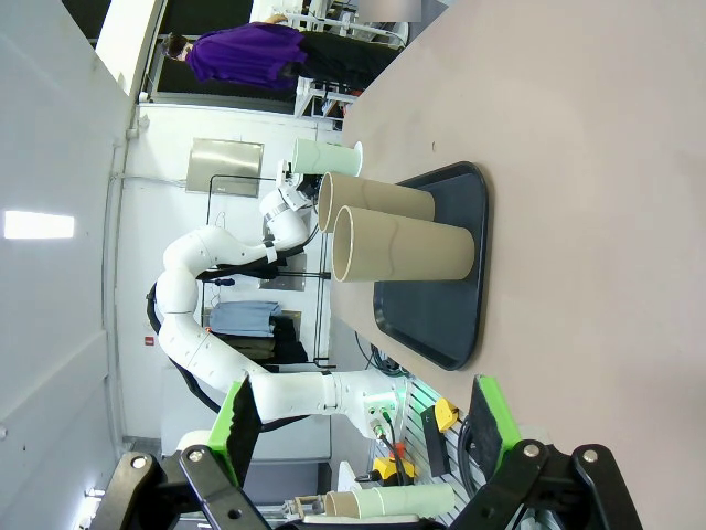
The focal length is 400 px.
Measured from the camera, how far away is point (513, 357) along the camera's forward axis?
0.39 meters

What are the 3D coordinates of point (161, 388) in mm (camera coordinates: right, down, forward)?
(-2146, 1234, 3887)

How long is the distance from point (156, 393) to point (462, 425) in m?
4.13

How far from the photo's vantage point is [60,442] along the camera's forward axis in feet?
7.76

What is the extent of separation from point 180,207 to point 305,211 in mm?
3310

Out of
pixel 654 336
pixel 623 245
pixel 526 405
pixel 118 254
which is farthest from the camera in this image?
pixel 118 254

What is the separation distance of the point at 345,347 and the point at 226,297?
1.37 metres

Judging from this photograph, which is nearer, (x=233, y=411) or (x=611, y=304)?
(x=233, y=411)

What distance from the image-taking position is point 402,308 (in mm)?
666

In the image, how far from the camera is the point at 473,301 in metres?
0.46

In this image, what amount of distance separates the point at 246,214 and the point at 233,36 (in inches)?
88.41

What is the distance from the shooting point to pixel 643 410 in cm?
23.1

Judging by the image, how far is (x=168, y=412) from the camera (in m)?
3.81

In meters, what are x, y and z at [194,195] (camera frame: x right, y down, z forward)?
(-1.726, -0.829, 3.929)

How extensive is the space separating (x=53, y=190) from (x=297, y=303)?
8.867 ft

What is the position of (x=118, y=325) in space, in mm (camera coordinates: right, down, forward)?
(-2587, 543, 3765)

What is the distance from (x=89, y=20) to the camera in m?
3.04

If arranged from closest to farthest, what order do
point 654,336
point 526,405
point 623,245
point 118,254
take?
point 654,336, point 623,245, point 526,405, point 118,254

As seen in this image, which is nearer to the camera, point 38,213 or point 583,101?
point 583,101

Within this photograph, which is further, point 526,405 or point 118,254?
point 118,254

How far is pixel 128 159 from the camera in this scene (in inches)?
147.20

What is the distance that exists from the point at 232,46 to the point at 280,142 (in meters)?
2.13

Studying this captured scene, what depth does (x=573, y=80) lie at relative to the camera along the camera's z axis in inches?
12.11
